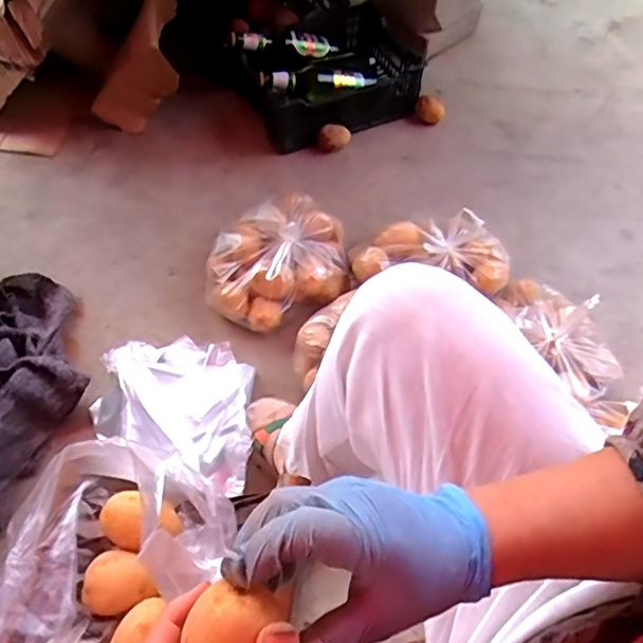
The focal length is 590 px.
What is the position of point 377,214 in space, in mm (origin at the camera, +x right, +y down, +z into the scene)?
(102, -197, 1092)

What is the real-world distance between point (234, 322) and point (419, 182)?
1.425 ft

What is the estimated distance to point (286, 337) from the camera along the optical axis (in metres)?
0.981

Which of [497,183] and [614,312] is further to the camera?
[497,183]

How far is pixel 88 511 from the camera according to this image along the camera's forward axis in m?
0.561

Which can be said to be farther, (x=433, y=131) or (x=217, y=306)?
(x=433, y=131)

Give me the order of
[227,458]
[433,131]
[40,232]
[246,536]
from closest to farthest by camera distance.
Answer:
[246,536] < [227,458] < [40,232] < [433,131]

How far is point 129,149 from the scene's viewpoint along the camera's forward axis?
1.200 m

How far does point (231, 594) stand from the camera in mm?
261

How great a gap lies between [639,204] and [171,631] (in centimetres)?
109.9

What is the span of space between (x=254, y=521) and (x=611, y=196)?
1054 mm

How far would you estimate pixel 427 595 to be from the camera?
293 mm

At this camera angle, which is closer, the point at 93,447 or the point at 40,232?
the point at 93,447

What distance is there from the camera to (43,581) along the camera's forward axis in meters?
0.504

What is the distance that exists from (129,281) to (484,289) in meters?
0.596

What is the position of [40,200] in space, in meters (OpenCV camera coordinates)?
(-0.512, -0.221, 1.082)

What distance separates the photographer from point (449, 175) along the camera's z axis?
3.600ft

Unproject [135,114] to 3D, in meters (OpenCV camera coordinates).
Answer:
(-0.362, -0.403, 1.157)

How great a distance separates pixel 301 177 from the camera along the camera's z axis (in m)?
1.113

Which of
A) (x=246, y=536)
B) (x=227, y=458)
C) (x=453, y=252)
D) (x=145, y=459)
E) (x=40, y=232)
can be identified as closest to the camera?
(x=246, y=536)

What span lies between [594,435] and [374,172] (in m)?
0.762

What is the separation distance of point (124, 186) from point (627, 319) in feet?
3.033

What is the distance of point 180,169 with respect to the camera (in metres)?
1.166
